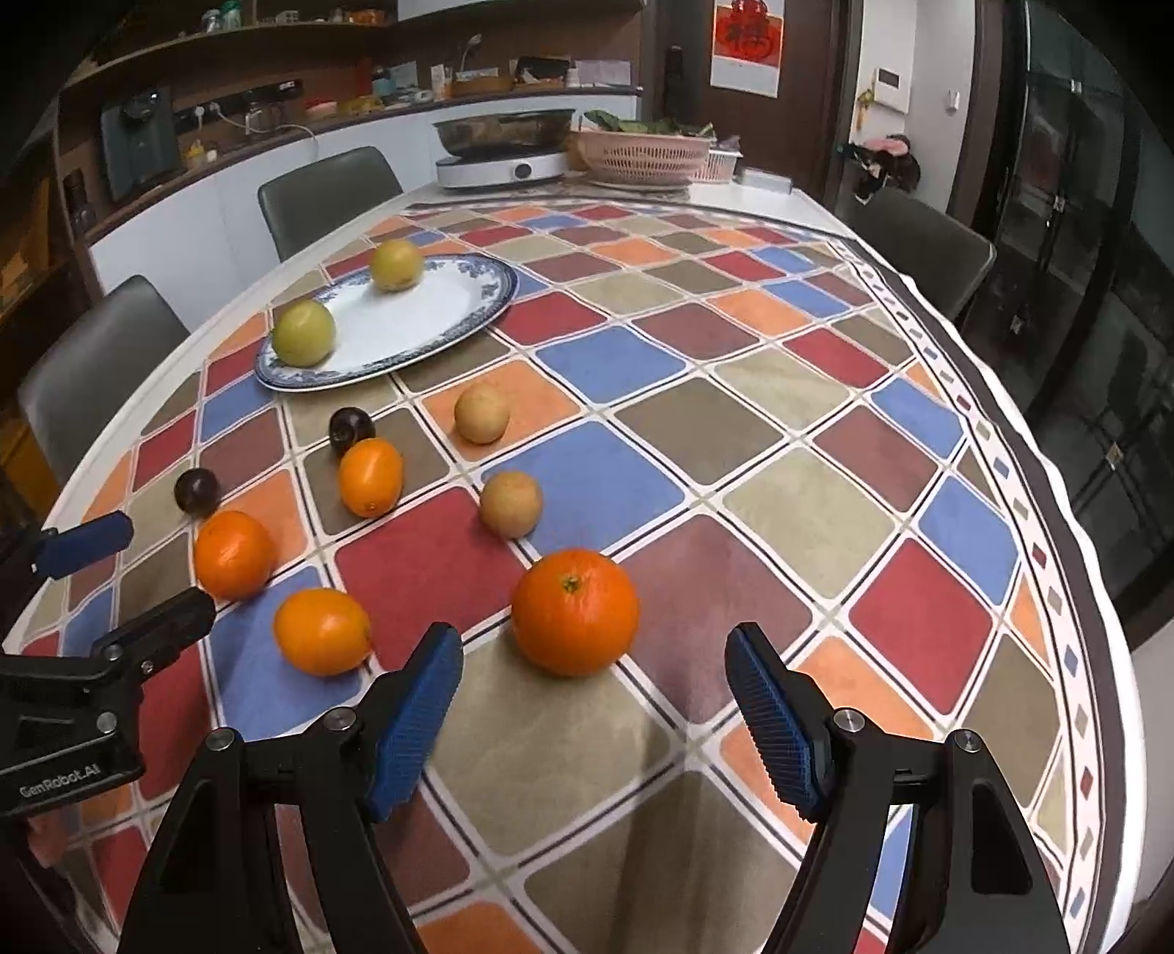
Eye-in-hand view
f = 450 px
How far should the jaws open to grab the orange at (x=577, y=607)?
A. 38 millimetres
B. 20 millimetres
A.
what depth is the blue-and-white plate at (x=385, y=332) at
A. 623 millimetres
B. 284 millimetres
B.
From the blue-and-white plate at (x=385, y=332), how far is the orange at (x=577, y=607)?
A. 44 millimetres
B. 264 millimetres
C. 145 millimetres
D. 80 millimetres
B.
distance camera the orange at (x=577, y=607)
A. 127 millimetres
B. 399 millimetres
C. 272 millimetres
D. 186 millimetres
A.
